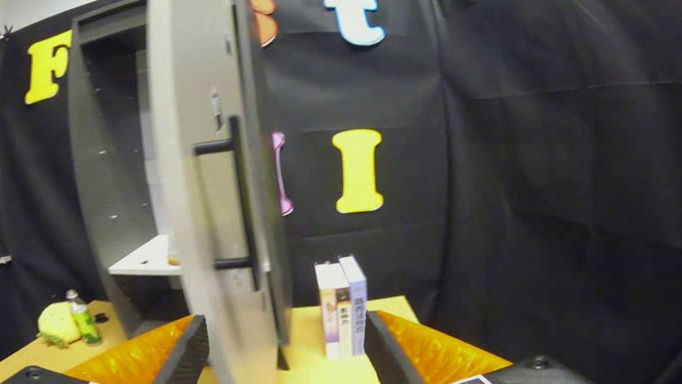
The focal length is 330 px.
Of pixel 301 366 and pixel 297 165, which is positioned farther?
pixel 297 165

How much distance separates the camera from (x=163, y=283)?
2.485 ft

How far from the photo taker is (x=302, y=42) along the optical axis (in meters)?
0.914

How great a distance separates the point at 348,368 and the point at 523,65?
0.941m

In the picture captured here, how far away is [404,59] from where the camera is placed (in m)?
0.978

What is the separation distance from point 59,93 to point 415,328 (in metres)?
1.226

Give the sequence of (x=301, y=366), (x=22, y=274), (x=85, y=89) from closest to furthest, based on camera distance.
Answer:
(x=85, y=89), (x=301, y=366), (x=22, y=274)

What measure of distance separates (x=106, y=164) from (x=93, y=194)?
0.308 feet

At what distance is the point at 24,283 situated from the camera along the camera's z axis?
0.759 m

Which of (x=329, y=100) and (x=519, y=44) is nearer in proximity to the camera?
(x=519, y=44)

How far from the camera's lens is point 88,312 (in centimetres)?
60.7

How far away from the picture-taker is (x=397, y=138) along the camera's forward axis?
1.008m

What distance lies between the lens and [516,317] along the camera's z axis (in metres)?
0.818

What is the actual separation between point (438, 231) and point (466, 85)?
21.96 inches

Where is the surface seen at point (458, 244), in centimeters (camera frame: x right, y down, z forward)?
(40.2, 20.1, 104.2)

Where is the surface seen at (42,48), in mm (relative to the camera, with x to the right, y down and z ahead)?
(-1058, -607, 687)

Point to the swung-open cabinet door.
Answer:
[199, 138]

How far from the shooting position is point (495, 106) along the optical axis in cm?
84.5
